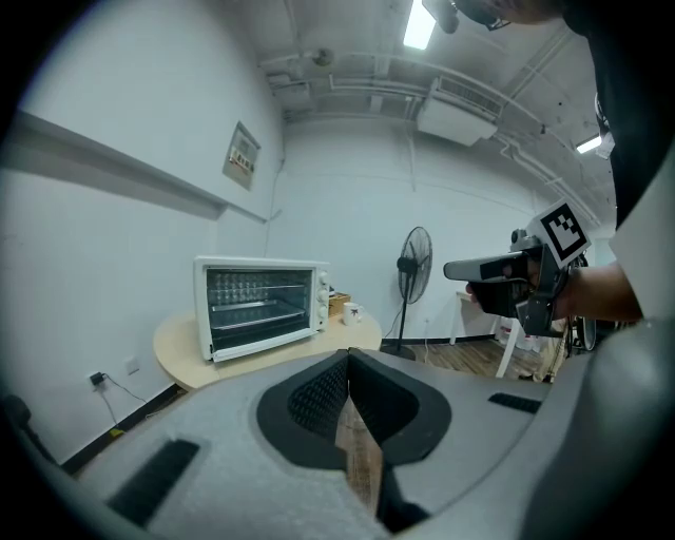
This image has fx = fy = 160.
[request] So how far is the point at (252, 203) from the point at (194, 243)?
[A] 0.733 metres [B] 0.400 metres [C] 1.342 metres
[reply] A
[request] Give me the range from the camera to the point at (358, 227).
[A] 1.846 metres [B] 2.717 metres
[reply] A
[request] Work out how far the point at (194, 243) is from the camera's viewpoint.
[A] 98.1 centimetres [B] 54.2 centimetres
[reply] A
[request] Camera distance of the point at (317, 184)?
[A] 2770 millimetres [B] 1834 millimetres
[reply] B
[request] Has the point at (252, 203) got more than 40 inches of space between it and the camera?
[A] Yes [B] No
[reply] A
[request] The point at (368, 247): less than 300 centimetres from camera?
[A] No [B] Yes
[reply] B
